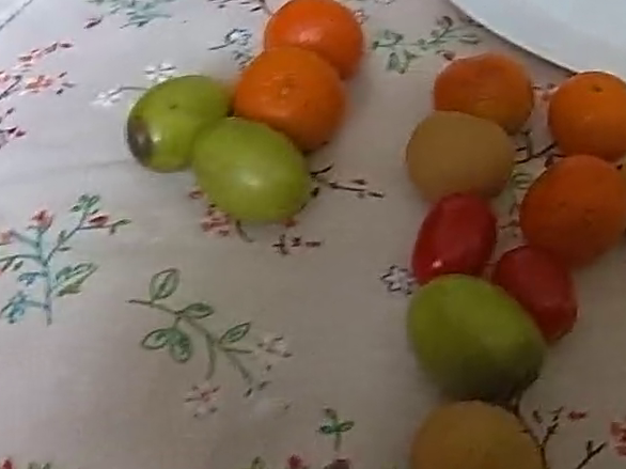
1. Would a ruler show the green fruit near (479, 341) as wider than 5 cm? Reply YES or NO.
NO.
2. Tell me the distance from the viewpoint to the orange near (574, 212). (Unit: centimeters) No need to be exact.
21
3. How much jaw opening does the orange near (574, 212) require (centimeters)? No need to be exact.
3
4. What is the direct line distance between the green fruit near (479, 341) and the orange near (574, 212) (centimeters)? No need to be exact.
5
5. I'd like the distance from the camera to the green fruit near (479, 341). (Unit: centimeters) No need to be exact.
18
